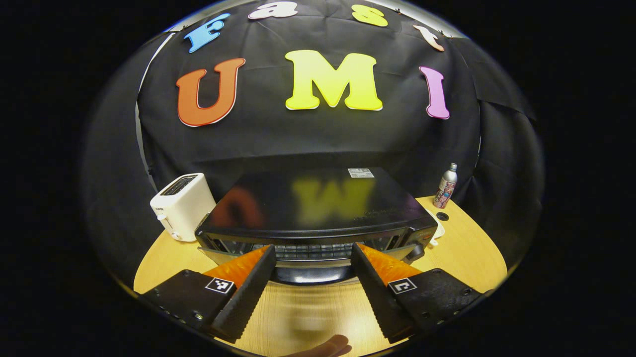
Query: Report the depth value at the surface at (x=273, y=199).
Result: 22.1 centimeters
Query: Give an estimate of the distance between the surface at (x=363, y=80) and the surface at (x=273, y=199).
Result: 51.9 centimeters
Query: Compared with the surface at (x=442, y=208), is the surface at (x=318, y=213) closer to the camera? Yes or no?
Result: yes
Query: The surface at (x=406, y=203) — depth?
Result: 19.4 centimeters
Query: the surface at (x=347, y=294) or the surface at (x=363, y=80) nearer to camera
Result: the surface at (x=347, y=294)
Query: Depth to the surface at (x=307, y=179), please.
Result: 27.9 centimeters
